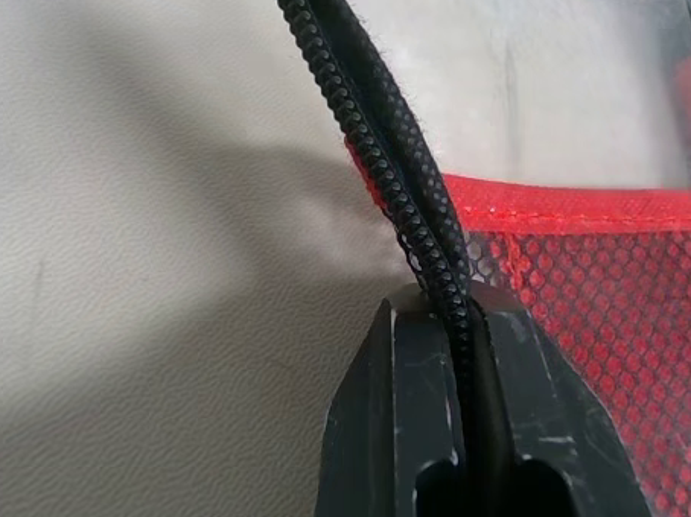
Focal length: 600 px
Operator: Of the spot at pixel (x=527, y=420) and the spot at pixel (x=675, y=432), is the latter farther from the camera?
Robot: yes
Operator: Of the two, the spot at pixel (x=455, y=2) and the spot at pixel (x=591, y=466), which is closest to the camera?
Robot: the spot at pixel (x=591, y=466)
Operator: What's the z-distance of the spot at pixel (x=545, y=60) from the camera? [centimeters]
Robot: 15.2 cm
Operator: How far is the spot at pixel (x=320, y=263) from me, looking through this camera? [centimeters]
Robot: 10.7 cm
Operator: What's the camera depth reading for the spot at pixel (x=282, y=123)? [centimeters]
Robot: 11.5 cm
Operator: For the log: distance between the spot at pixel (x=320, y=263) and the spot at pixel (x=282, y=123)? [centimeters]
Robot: 2.9 cm
